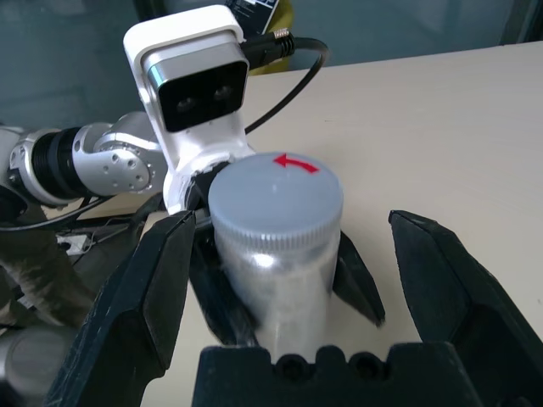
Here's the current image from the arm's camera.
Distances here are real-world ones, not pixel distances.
A straight line from pixel (335, 382) to pixel (117, 19) would be 1343 mm long.
A straight line from pixel (400, 147) to pixel (352, 122) would be 95 mm long.
A straight line from pixel (487, 345) to pixel (495, 309) would be 9 mm long.
Weighing pixel (336, 164) against pixel (495, 309) for camera distance, the nearer is pixel (495, 309).
